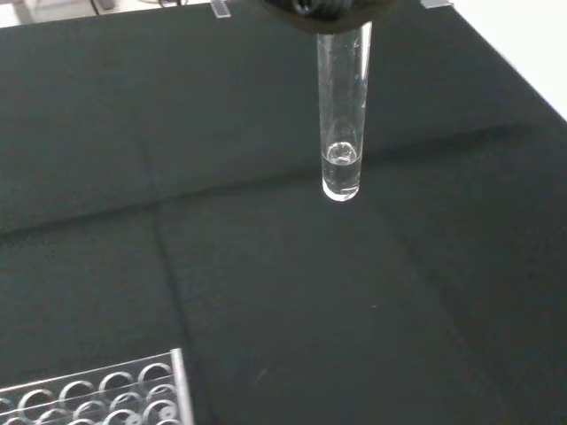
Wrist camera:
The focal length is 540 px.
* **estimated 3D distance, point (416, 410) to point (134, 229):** 29 centimeters
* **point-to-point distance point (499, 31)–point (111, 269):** 61 centimeters
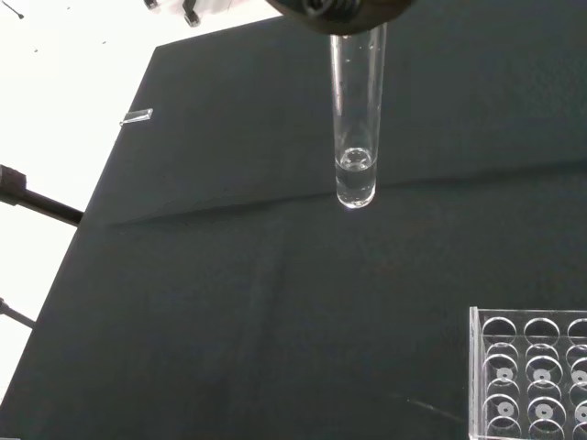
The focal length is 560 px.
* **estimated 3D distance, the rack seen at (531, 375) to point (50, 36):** 265 centimeters
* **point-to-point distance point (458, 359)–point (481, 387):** 5 centimeters
